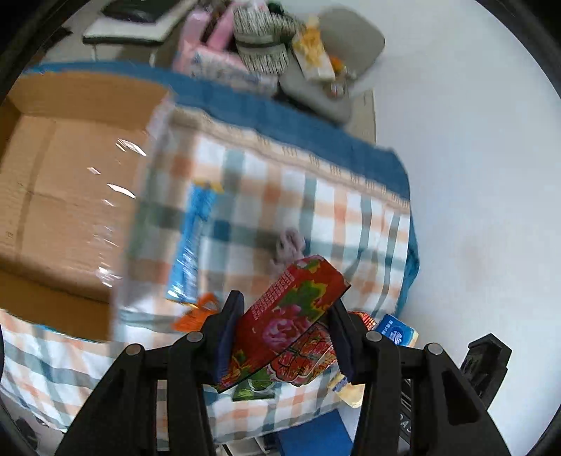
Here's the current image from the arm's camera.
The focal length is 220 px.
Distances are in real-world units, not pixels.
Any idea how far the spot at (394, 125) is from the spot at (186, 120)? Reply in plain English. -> Roughly 0.873 meters in a straight line.
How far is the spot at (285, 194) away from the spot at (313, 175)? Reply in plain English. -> Roughly 0.091 meters in a straight line.
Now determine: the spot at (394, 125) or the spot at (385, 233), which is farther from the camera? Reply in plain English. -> The spot at (394, 125) is the more distant one.
